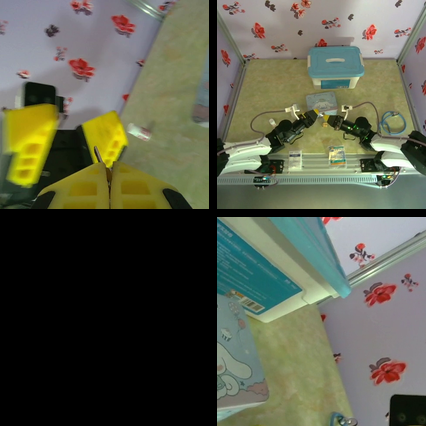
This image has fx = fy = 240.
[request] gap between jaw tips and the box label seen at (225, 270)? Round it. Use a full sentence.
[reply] The separation between the fingertips and the box label seen at (225, 270) measures 30 centimetres.
